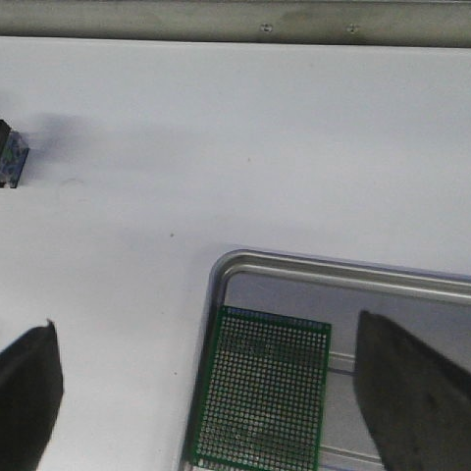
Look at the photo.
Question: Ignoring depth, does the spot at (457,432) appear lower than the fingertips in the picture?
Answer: Yes.

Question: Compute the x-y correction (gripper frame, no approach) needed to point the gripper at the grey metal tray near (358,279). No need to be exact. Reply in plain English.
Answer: The gripper should go 0.08 m right and 0.05 m down.

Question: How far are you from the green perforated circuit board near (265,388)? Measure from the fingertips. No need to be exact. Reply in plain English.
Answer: Distance is 0.14 m.

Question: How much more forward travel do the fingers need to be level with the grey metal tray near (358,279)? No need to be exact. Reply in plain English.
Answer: About 0.13 m along the axis.

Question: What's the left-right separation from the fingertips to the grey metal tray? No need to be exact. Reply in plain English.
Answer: Around 0.08 m right.

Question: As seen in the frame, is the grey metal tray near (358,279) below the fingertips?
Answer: No.

